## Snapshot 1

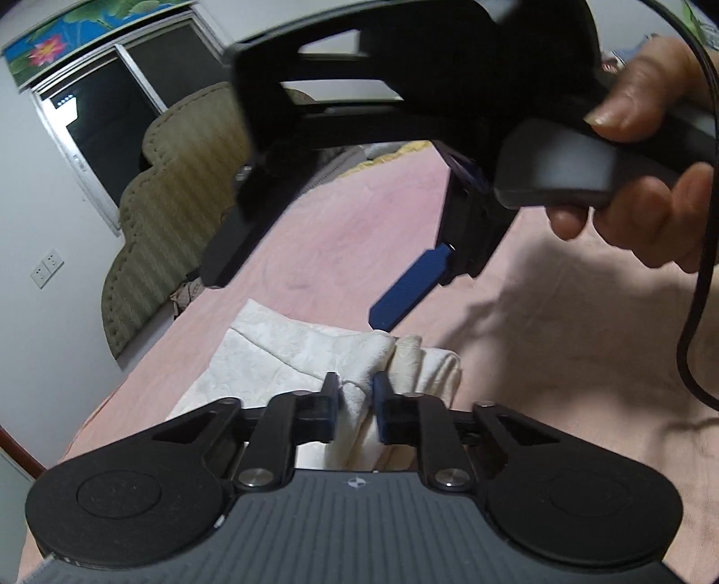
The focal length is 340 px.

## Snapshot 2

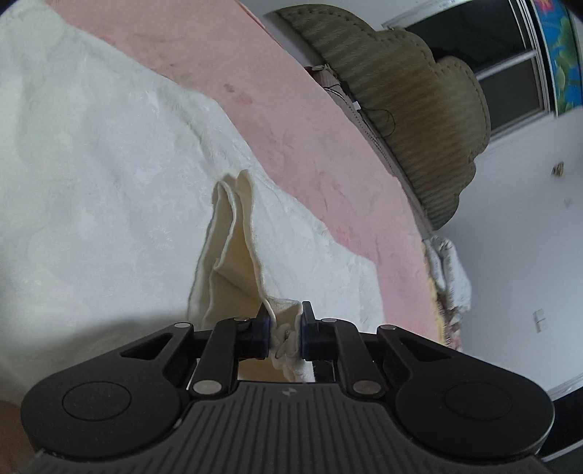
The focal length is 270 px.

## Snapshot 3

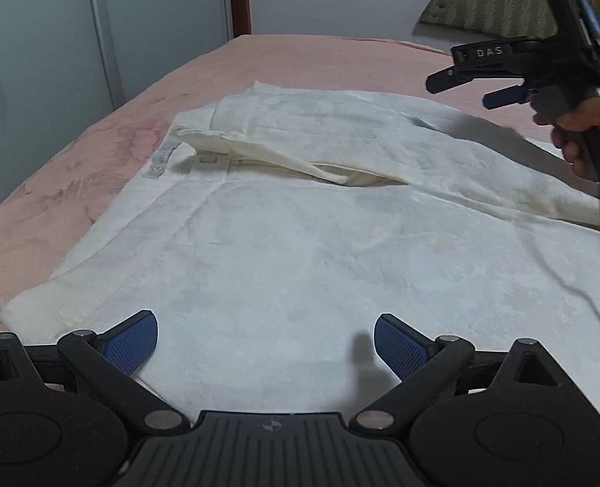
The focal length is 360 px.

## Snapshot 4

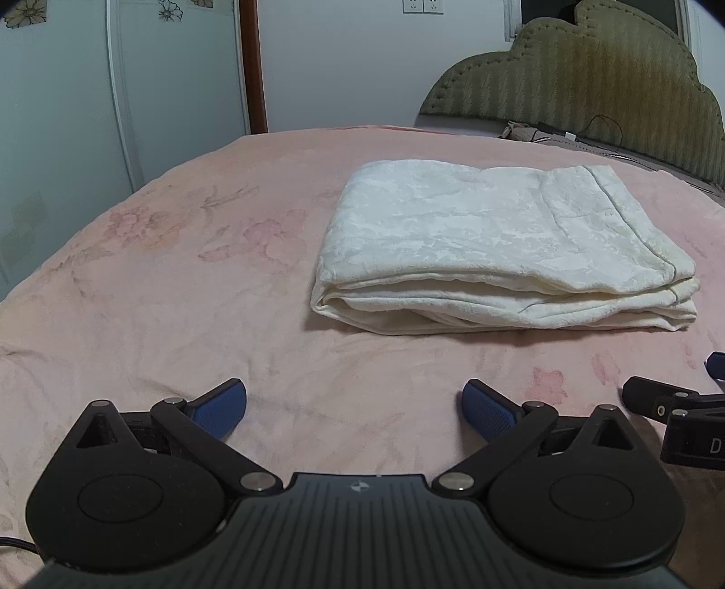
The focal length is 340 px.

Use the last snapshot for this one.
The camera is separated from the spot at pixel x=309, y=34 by 118 centimeters.
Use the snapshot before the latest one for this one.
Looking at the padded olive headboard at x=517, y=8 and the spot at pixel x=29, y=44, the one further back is the padded olive headboard at x=517, y=8.
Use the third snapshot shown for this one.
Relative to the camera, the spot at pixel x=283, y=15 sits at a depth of 137 centimeters.
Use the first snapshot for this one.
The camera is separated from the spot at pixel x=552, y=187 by 8 centimeters.
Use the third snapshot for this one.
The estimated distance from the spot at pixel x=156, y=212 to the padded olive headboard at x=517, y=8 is 157 centimeters.
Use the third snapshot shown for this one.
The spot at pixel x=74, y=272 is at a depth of 17 centimeters.
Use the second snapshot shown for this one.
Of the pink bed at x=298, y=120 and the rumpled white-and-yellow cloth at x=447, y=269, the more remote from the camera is the rumpled white-and-yellow cloth.
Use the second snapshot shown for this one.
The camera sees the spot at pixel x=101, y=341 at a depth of 10 centimeters.
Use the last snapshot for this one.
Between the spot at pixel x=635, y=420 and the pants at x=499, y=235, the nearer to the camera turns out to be the spot at pixel x=635, y=420.
